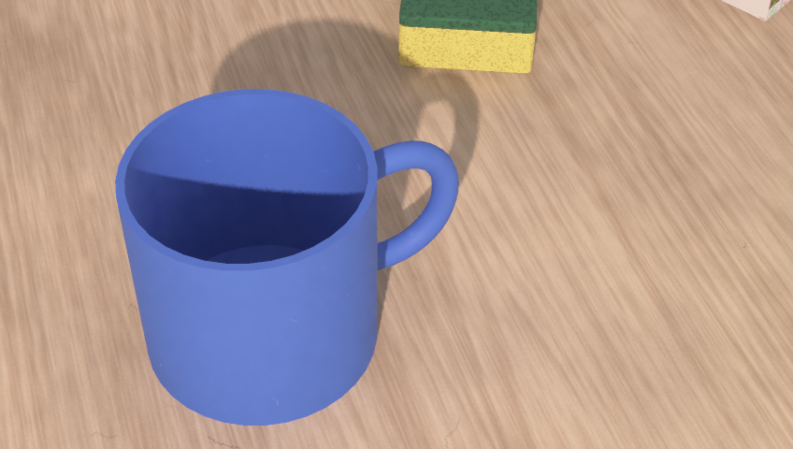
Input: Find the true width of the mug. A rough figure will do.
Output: Something like 4 in.
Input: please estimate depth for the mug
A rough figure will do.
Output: Estimated at 20 in.
